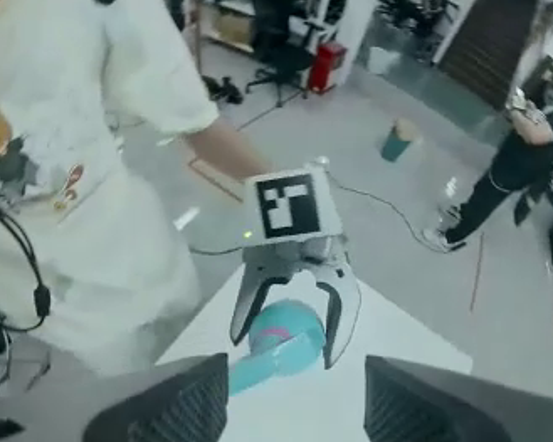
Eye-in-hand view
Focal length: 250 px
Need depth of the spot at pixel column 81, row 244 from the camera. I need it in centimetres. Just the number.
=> 30.5
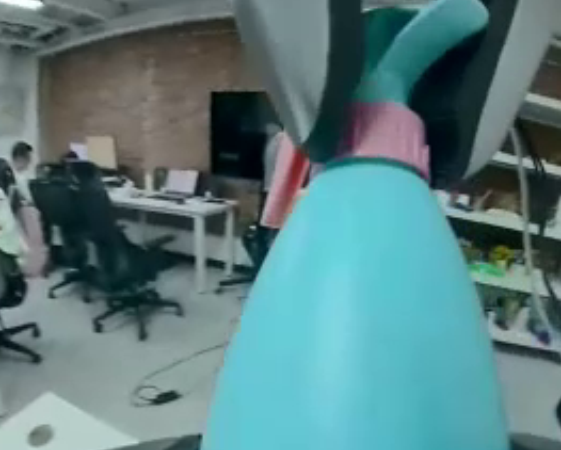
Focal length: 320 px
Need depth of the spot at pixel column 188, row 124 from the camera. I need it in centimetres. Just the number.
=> 337.3
